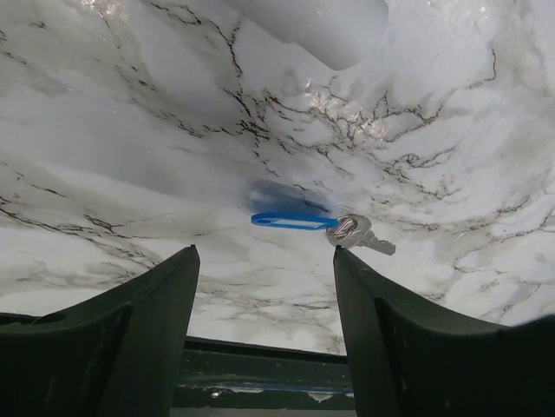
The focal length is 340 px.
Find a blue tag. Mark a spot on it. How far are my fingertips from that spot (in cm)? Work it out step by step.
Where the fingertips would meet: pixel (265, 255), depth ~ 14.9 cm
Blue tag: pixel (284, 221), depth ~ 17.7 cm
Ahead = object depth - fingertip depth = 17.7 - 14.9 = 2.8 cm
Right of the fingertips ~ 0.9 cm
Down from the fingertips ~ -1.4 cm
Distance = sqrt(ahead**2 + right**2 + down**2) = sqrt(2.8**2 + 0.9**2 + (-1.4)**2) = 3.3 cm
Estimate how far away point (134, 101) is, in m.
0.13
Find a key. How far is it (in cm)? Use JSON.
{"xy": [353, 232], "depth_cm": 20.0}
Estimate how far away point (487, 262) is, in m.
0.25
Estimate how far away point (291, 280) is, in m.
0.23
